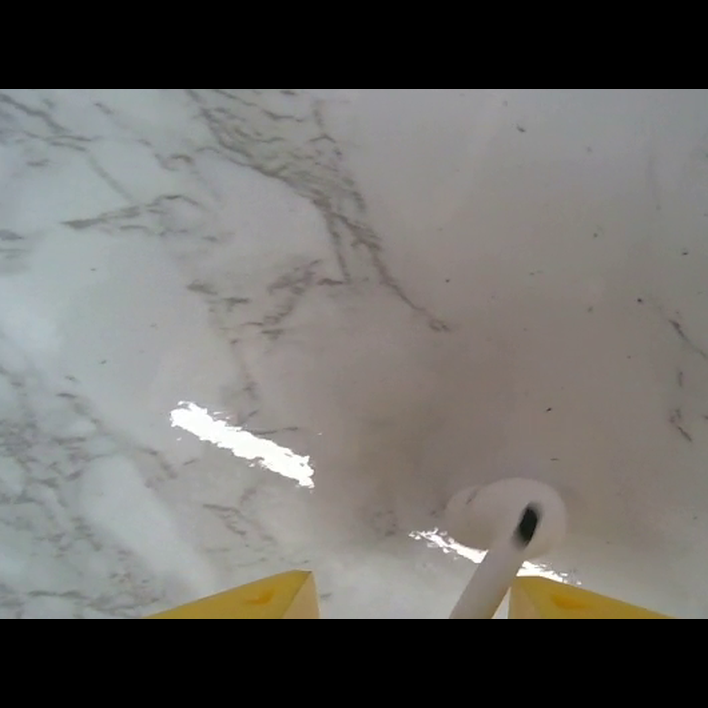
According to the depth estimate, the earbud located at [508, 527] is one hundred eleven millimetres from the camera.
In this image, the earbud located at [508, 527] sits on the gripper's right.
